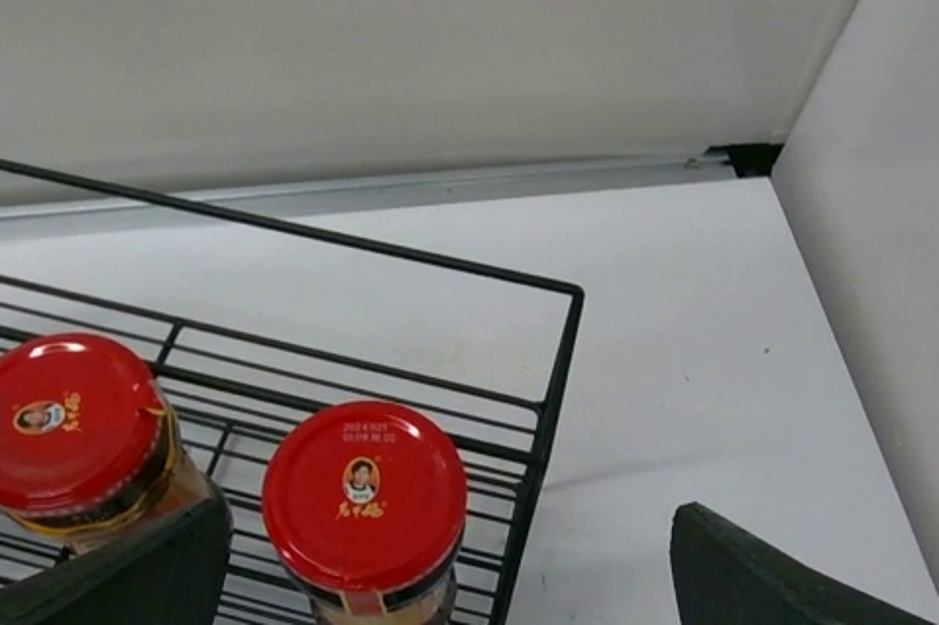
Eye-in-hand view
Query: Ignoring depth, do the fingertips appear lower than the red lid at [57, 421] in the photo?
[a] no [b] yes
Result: b
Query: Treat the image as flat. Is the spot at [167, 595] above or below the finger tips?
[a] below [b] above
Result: a
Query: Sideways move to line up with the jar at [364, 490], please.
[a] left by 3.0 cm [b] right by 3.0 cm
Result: a
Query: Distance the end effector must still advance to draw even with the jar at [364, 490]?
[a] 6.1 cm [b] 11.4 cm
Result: a
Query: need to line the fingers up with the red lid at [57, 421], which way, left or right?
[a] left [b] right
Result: a
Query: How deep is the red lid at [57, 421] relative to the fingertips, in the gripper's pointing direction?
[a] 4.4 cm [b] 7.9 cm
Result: b
